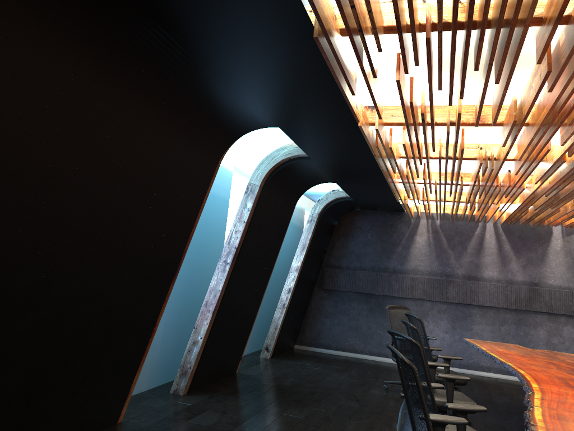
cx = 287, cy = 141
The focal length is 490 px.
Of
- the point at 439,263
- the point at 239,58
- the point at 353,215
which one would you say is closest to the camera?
the point at 239,58

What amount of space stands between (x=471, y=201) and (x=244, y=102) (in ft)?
16.6

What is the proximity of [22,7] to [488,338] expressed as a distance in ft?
32.5

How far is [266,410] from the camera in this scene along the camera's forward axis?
5759 mm

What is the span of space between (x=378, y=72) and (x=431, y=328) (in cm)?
706

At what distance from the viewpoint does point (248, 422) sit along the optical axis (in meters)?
5.26

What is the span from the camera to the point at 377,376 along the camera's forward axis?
8.44m

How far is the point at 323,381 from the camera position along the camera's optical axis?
7.62 metres

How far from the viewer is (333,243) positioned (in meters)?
11.0

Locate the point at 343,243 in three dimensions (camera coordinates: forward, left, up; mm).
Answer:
(10894, -1261, -2249)

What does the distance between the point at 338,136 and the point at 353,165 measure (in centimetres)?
143

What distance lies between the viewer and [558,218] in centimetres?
847

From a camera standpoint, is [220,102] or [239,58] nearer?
[239,58]

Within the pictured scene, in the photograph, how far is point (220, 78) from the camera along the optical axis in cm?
396

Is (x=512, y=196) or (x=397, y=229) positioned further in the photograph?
(x=397, y=229)

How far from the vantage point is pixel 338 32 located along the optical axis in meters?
3.05

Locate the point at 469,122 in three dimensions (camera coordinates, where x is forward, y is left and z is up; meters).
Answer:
(4.59, -1.70, 0.18)

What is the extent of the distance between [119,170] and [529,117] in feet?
11.8

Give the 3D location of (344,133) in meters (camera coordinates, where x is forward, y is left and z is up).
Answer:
(5.11, -0.60, 0.09)

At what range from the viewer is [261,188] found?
6574 millimetres

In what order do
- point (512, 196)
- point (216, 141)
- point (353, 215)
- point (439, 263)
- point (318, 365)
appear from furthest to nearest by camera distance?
point (353, 215), point (439, 263), point (318, 365), point (512, 196), point (216, 141)

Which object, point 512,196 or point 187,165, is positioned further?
point 512,196

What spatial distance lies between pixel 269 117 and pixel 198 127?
0.70m
